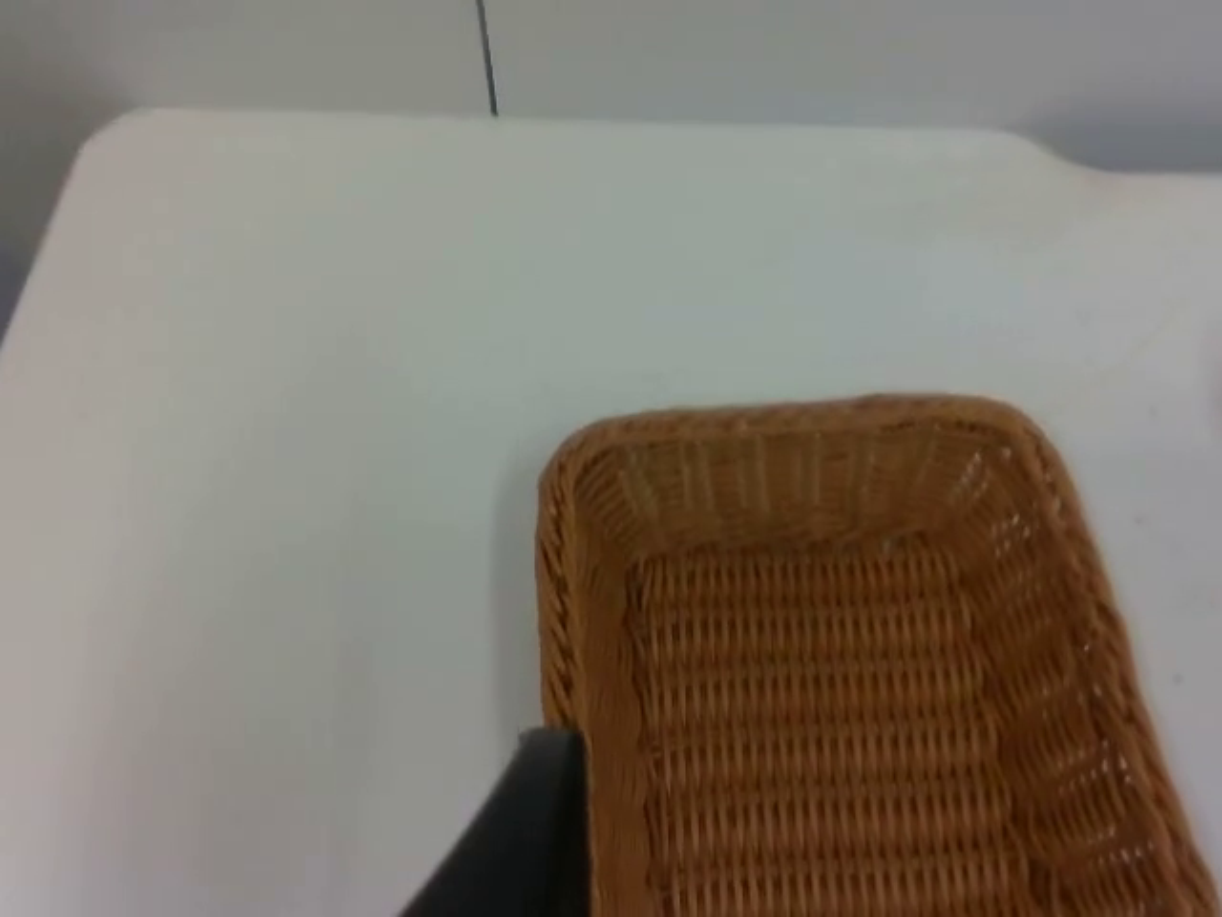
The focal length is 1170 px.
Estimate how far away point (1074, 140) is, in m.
0.64
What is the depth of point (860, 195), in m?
0.60
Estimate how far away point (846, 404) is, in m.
0.45
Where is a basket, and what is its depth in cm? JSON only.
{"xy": [802, 423], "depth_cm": 44.4}
